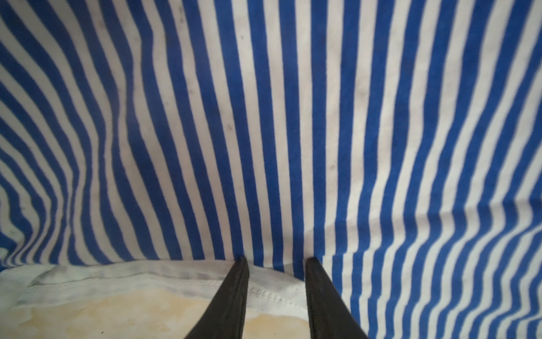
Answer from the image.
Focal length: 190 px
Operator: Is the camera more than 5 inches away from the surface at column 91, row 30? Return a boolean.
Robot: False
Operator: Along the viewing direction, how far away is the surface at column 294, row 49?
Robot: 6.7 centimeters.
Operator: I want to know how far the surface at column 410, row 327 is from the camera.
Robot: 11.2 centimeters.
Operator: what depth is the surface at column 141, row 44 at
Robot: 6.8 centimeters.
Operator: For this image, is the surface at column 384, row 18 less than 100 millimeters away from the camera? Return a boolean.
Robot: True
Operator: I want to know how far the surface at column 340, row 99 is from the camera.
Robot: 7.2 centimeters.
